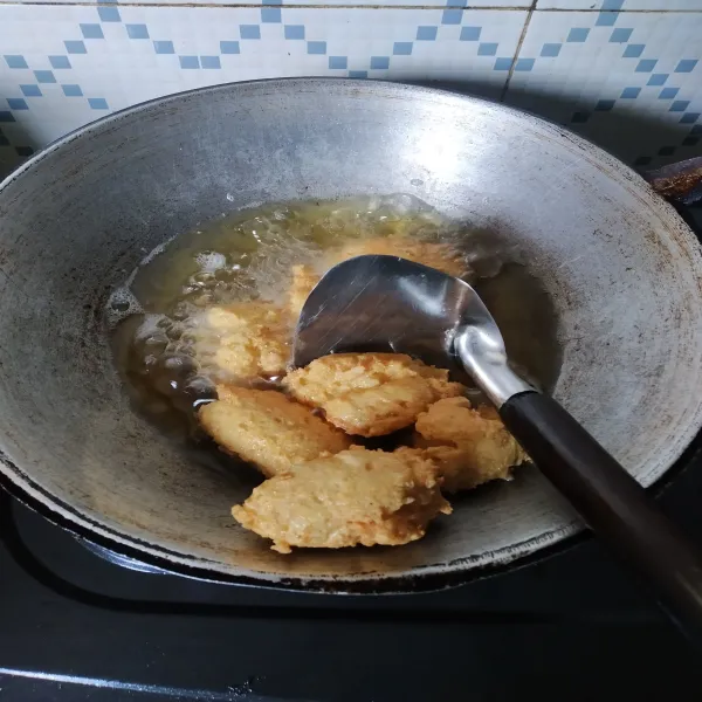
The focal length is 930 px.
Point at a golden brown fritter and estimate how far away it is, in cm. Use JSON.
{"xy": [346, 501], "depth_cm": 40.6}
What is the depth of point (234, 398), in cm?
46.7
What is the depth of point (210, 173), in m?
0.57
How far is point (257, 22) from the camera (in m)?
0.55
